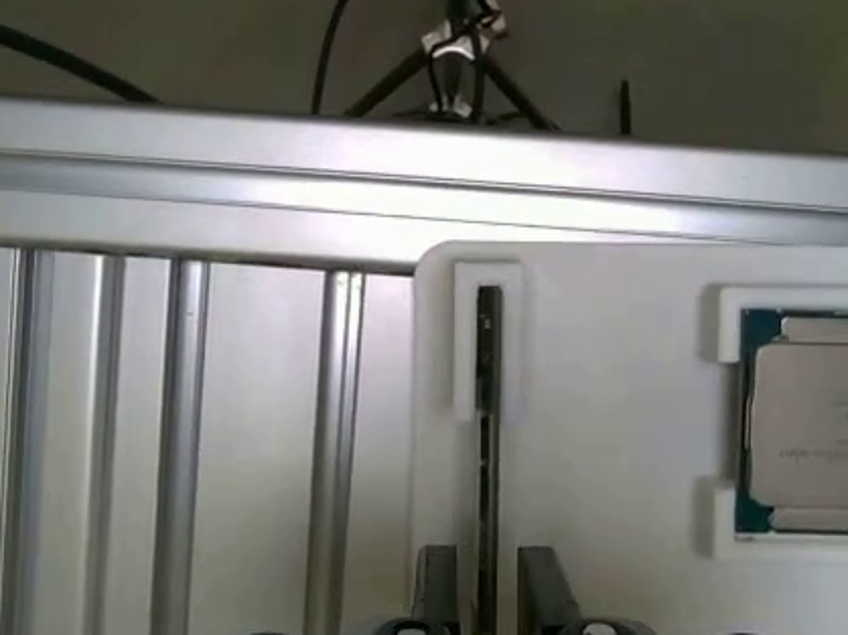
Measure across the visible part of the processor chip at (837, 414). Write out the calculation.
Real size ≈ 5.1 cm
Edge pixels: (835, 533), (840, 316)
Size in the image = √((840 - 835)² + (533 - 316)²) = 217 px
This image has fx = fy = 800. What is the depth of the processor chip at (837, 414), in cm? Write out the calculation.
Depth = focal length × real size / size in the image = 800 × 5.1 / 217 = 18.8 cm
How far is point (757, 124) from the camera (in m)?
1.055
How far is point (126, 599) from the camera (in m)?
0.205
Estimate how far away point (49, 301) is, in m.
0.205
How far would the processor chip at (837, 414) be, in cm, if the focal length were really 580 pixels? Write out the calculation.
Depth = focal length × real size / size in the image = 580 × 5.1 / 217 = 13.6 cm
